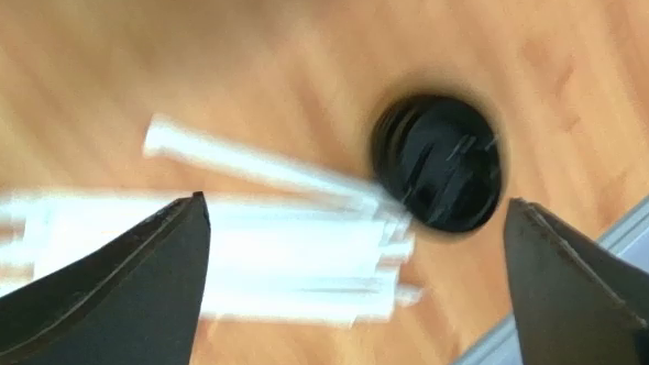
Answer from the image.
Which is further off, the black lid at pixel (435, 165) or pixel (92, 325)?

black lid at pixel (435, 165)

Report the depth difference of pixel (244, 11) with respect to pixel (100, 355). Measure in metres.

0.349

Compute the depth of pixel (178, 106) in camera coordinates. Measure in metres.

0.442

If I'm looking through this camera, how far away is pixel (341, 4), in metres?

0.464

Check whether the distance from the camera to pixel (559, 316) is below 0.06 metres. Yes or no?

No

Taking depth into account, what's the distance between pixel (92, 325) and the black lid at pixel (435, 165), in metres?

0.390

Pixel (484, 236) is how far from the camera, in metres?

0.545

